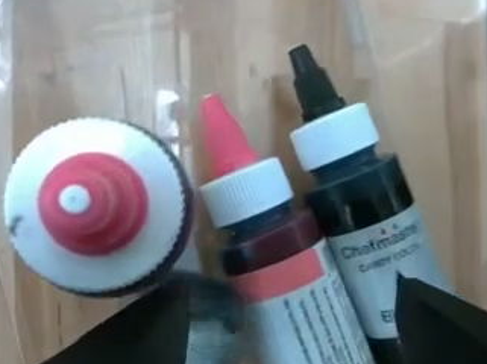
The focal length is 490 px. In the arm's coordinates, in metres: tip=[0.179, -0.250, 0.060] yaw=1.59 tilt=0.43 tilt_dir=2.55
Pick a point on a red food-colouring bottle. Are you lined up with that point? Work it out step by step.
Red food-colouring bottle: at (287, 319)
Spot straight below the gripper: (264, 280)
Error right in the image ≈ 0.007 m
Error up in the image ≈ -0.012 m
Image right, in the arm's axes = (cos(yaw), sin(yaw)) = (cos(1.59), sin(1.59)) = (-0.019, 1.000)
Image up, in the arm's axes = (-sin(yaw), cos(yaw)) = (-1.000, -0.019)
Move = error right * image right + error up * image up = 0.007 * (-0.019, 1.000) + (-0.012) * (-1.000, -0.019) = (0.012, 0.007) m
Target = tip + move = (0.179, -0.250) + (0.012, 0.007) = (0.191, -0.243) m
Distance to move = sqrt(0.012^2 + 0.007^2) = 0.014 m
Lined up (within 0.02 m)? 0.014 < 0.02, so yes
